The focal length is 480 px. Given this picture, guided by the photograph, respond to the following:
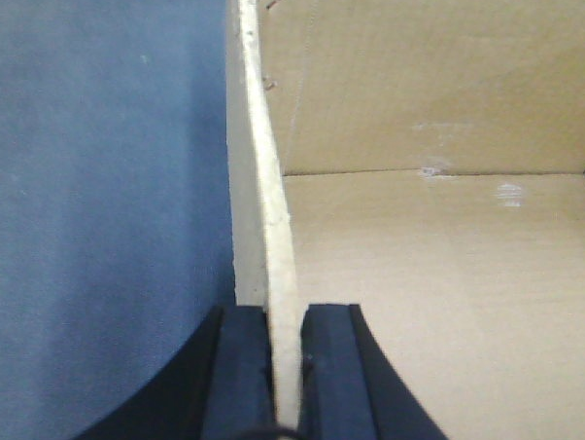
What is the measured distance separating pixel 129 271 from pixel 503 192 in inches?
12.63

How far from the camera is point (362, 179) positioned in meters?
0.37

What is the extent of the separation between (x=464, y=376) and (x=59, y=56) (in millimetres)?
528

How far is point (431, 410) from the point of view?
0.30 metres

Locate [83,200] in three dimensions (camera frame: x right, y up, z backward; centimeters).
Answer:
(-20.0, 1.9, -45.5)

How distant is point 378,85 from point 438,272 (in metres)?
0.14

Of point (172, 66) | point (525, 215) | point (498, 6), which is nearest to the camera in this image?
point (498, 6)

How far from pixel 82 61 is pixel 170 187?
21.7 cm

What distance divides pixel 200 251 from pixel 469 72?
247 millimetres

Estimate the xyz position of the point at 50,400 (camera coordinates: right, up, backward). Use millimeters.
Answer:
(-182, -135, -363)

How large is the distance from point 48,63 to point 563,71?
0.51 m

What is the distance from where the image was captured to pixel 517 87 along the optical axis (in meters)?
0.31

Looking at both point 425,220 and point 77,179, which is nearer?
point 425,220

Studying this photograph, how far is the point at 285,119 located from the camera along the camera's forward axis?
0.30m

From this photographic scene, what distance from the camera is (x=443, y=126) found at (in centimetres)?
33.4

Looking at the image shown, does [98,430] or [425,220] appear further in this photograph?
[425,220]

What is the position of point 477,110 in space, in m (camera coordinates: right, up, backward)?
(0.123, 0.073, -0.325)

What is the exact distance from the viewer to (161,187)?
46.0cm

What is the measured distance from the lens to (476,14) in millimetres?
257

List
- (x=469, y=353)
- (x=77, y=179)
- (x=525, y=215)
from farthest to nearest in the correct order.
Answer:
(x=77, y=179), (x=525, y=215), (x=469, y=353)

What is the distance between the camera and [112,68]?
0.55 m

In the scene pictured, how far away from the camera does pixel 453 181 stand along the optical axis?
0.39 m
